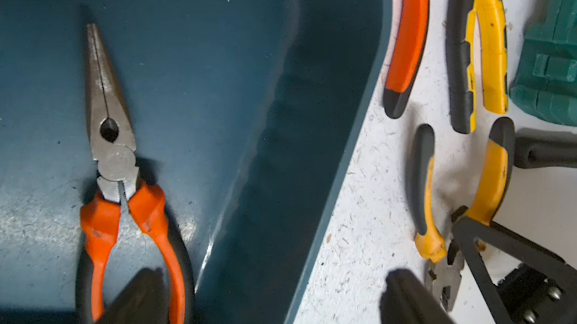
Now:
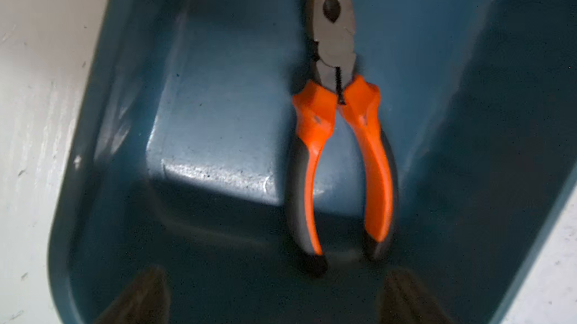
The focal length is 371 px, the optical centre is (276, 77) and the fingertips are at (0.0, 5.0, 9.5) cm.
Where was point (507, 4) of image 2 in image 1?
[279, 110]
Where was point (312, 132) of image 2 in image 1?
[95, 245]
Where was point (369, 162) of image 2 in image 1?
[163, 259]
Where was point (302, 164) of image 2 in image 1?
[88, 276]
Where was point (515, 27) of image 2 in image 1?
[283, 130]
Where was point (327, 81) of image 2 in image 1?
[110, 194]
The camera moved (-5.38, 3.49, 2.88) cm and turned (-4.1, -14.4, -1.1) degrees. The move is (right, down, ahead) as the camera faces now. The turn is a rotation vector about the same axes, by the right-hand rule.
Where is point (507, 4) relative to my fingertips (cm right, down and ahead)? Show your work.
Match in image 1: (279, 110)
Lens distortion: small
Without the rotation = (279, 110) rotated by (4.1, 14.4, 1.1) degrees = (374, 85)
Disparity in x = 374 − 507 = -133 px
Pixels from centre = 374 − 276 = 98 px
Depth = (focal length × move right − pixels from centre × move ahead) ÷ disparity = (371 × (-5.38) − 98 × 2.88) ÷ (-133) = (-1995.98 − 282.24) ÷ (-133) = -2278.22 ÷ (-133) = 17.1 cm
Right of the camera ≈ 10.6 cm
Down from the camera ≈ -3.2 cm
Offset = (right, down, depth) − fingertips = (10.6, -3.2, 17.1) − (0.0, 5.0, 9.5) = (10.6, -8.2, 7.6) cm
If I closed now, would that point be between the fingertips? no
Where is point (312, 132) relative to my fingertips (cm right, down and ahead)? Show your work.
Match in image 1: (95, 245)
Lens distortion: small
Without the rotation = (95, 245) rotated by (4.1, 14.4, 1.1) degrees = (201, 199)
Disparity in x = 201 − 312 = -111 px
Pixels from centre = 201 − 276 = -75 px
Depth = (focal length × move right − pixels from centre × move ahead) ÷ disparity = (371 × (-5.38) − (-75) × 2.88) ÷ (-111) = (-1995.98 − (-216)) ÷ (-111) = -1779.98 ÷ (-111) = 16.0 cm
Right of the camera ≈ 1.6 cm
Down from the camera ≈ 2.2 cm
Offset = (right, down, depth) − fingertips = (1.6, 2.2, 16.0) − (0.0, 5.0, 9.5) = (1.6, -2.8, 6.5) cm
If I closed now, would that point be between the fingertips? no
